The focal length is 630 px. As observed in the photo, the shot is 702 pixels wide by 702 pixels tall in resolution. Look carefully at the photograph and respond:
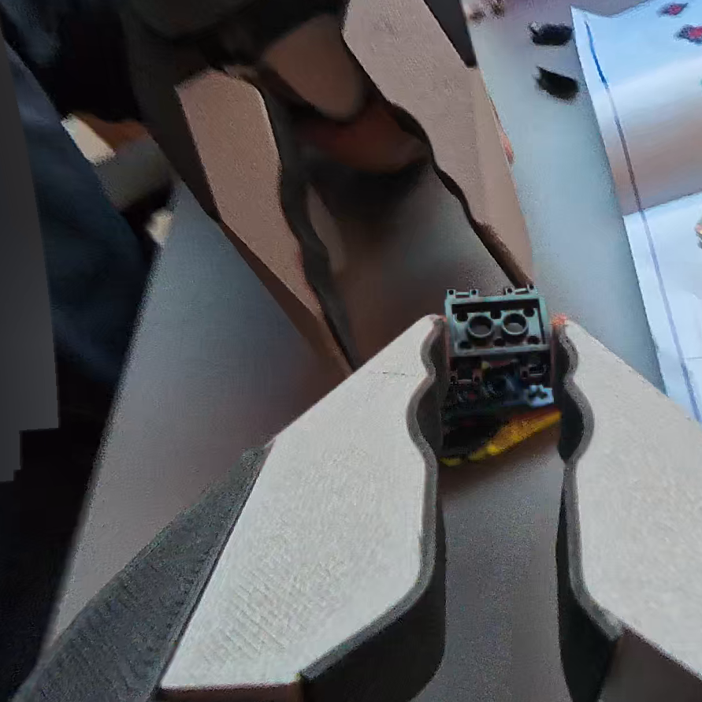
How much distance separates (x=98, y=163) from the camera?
0.615 meters

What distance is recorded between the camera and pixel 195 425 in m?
0.273

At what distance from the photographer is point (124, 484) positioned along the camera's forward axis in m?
0.274

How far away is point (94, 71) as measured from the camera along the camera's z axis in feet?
1.382

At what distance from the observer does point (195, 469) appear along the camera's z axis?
257mm

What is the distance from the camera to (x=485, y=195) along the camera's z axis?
0.174 meters

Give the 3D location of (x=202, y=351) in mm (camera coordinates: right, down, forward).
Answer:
(-59, 1, 298)

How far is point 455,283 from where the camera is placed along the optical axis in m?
0.240

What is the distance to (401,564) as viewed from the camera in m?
0.075

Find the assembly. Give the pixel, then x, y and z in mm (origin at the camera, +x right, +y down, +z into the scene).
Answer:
(503, 440), at (47, 27, 184)
